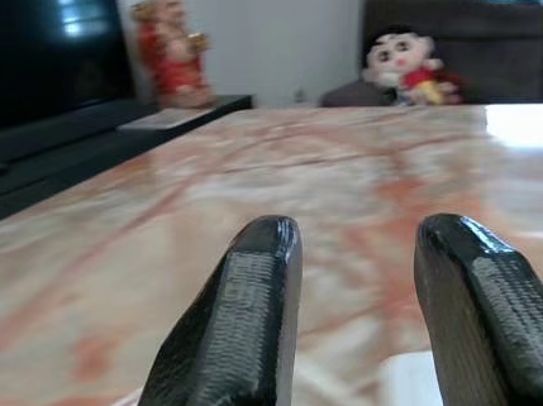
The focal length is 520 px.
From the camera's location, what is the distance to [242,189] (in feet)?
1.70

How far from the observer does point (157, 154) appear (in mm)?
702

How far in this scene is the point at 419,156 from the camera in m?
0.56

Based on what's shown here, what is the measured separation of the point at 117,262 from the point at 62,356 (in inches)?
4.41

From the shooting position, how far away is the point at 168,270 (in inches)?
14.74

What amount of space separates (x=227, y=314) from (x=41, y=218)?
496mm

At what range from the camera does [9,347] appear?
1.018ft

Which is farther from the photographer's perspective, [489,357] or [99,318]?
[99,318]

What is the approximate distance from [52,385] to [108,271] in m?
0.12

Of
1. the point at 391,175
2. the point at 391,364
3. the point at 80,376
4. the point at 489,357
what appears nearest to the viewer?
the point at 489,357

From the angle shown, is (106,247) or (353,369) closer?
(353,369)

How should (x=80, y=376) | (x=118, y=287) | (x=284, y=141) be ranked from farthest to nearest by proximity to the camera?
(x=284, y=141), (x=118, y=287), (x=80, y=376)

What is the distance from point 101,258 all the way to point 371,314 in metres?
0.22

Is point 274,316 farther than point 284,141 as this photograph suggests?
No

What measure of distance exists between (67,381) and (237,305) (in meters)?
0.24

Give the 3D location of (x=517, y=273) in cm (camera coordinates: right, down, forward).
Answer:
(3.4, 1.0, 6.9)

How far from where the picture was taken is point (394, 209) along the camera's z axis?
42.5 cm

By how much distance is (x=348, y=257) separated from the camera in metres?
0.35

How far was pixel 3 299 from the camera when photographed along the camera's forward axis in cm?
36.8

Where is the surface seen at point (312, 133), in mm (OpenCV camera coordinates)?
(57, -100, 723)

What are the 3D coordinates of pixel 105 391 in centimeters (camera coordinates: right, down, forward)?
(-8.1, 9.2, 25.9)

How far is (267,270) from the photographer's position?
7.3cm

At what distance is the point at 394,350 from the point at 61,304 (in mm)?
221
